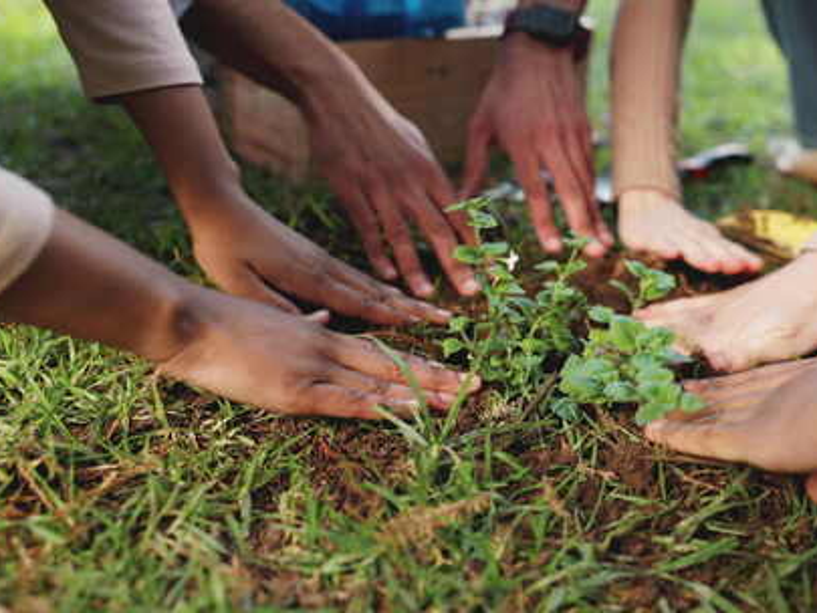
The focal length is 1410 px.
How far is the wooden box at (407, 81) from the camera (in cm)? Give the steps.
Edges: (222, 100), (492, 72)
Actual size: about 22.0 cm
Apparent size = sqrt((492 - 222)^2 + (100 - 72)^2) = 271 px
Distance from the camera = focal length * actual size / apparent size = 1410 * 22.0 / 271 = 114.5 cm
